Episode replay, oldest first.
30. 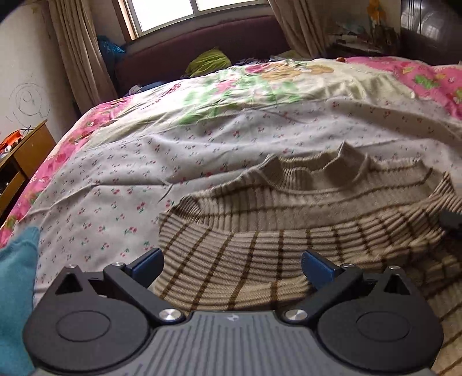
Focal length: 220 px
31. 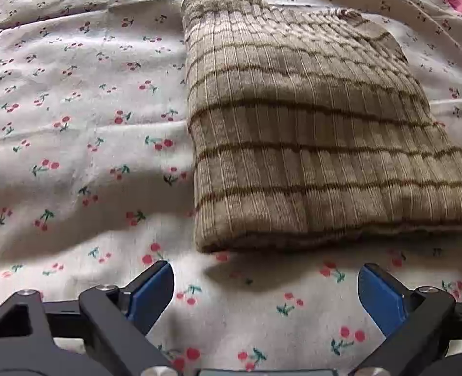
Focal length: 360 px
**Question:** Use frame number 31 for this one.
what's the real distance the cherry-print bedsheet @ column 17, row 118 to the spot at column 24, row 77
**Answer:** Approx. 5.9 centimetres

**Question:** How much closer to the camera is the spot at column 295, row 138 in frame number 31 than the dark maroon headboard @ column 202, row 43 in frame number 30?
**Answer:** 129.7 centimetres

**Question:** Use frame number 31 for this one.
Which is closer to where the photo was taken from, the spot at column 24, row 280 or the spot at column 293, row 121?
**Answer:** The spot at column 24, row 280

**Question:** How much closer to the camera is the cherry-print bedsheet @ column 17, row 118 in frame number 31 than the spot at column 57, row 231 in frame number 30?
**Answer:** 4.0 centimetres

